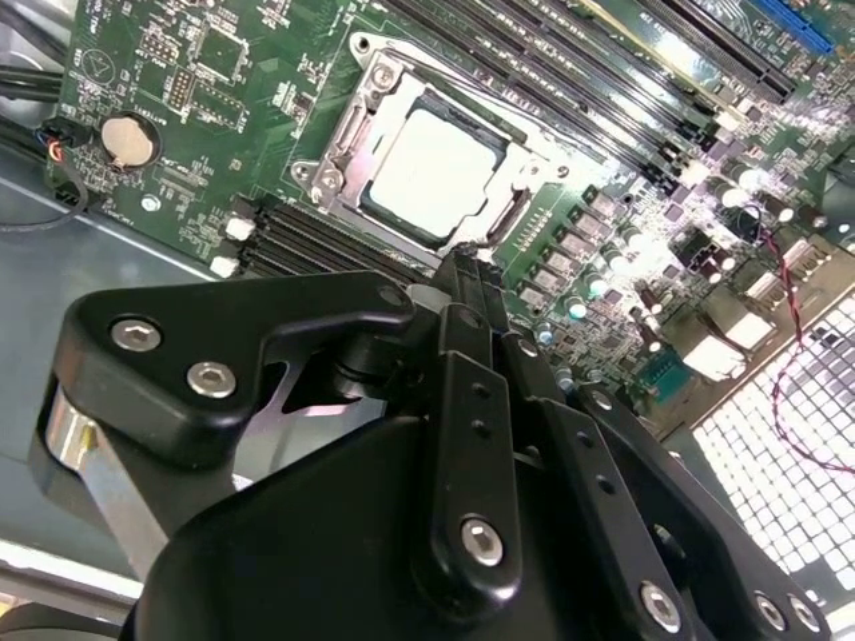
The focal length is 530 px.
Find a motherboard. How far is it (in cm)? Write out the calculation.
Location: (609, 147)
Edge pixels: (98, 202), (822, 202)
Apparent span = 822 - 98 = 724 px
Real span ≈ 31.5 cm
Distance = focal length × real span / apparent span = 530 × 31.5 / 724 = 23.1 cm
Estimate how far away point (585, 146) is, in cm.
21.4
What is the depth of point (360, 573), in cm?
6.0
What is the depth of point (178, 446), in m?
0.068
